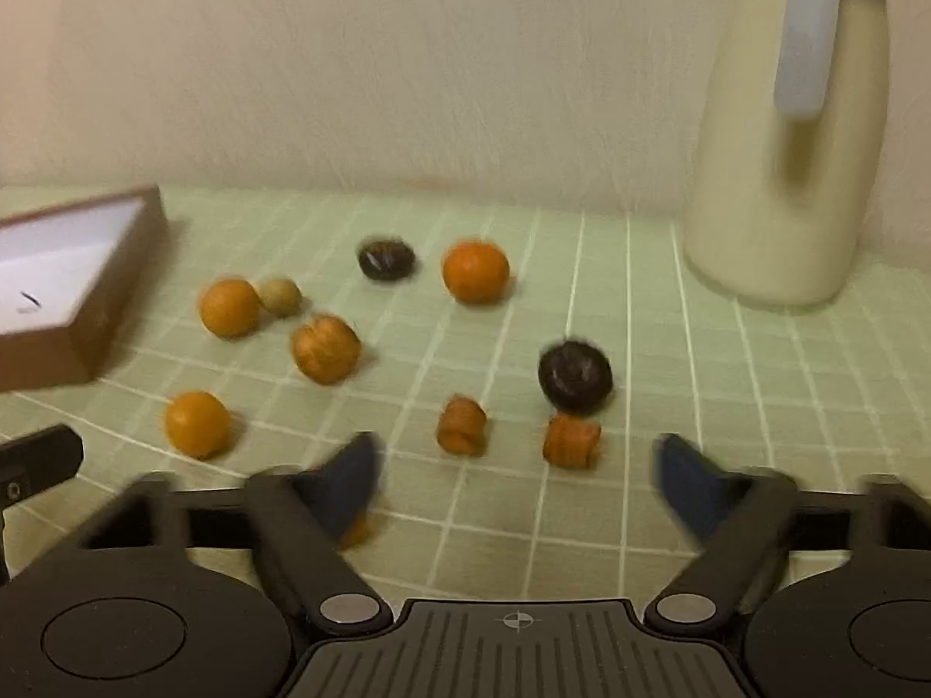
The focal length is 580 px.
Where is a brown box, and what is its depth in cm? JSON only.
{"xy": [39, 292], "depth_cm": 36.9}
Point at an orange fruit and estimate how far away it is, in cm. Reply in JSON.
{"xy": [196, 417], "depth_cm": 24.9}
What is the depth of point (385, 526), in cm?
23.6
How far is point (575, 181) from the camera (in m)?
0.504
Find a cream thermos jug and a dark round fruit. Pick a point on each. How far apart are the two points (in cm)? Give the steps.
Cream thermos jug: at (810, 8), depth ≈ 24.0 cm
Dark round fruit: at (576, 375), depth ≈ 28.9 cm
Difference in the image plane ≈ 22.4 cm
Depth difference = 28.9 - 24.0 = 4.9 cm
Total distance = sqrt(difference in the image plane^2 + depth difference^2) = sqrt(22.4^2 + 4.9^2) = 22.9 cm
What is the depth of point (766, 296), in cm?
37.4
